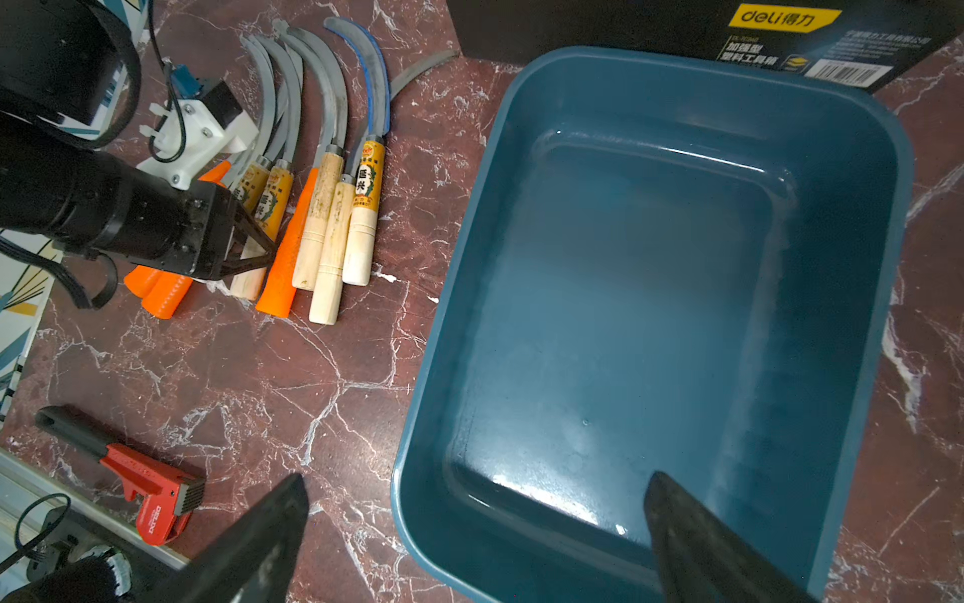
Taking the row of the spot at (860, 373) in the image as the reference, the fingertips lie below it.
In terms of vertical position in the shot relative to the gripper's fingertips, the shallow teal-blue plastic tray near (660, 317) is further up.
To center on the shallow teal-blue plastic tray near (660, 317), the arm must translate right.
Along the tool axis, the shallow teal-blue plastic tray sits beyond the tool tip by 17.7 cm.
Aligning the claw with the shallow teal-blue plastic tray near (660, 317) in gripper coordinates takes 15.0 cm right and 4.8 cm down.
